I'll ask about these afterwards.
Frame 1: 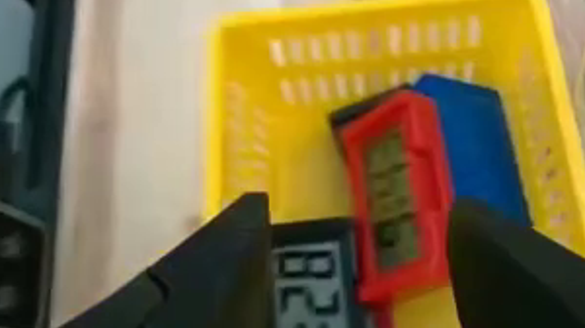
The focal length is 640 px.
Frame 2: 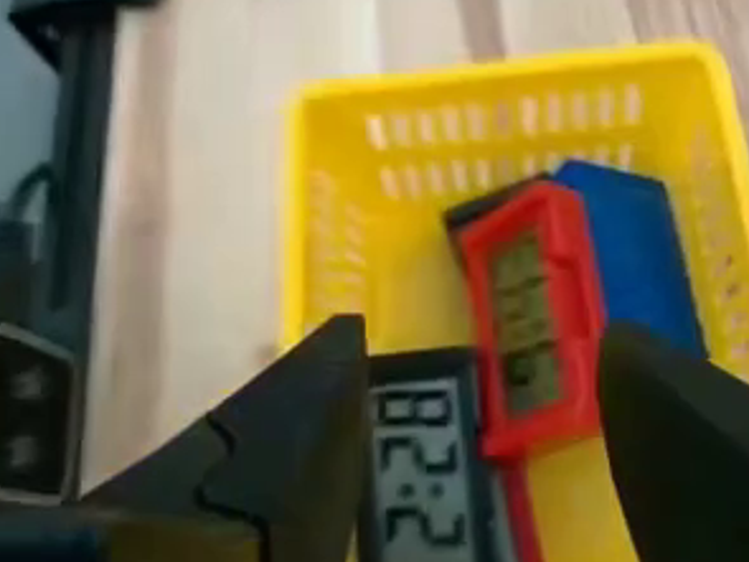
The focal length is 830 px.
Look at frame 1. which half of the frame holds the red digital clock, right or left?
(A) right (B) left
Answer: (A)
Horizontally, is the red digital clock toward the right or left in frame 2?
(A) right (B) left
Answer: (A)
